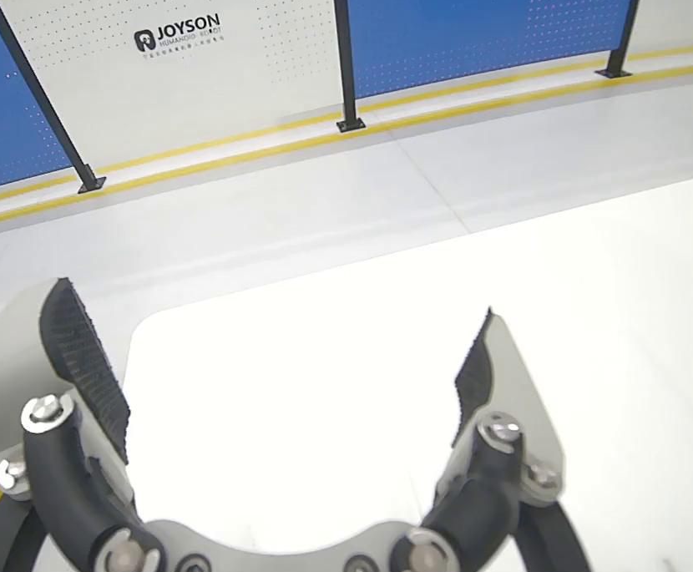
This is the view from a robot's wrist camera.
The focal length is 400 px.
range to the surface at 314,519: 0.25 meters
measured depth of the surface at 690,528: 0.24 meters
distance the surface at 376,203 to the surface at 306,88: 0.80 meters
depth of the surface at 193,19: 1.65 meters
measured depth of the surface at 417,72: 2.06 meters
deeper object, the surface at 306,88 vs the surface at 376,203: the surface at 306,88
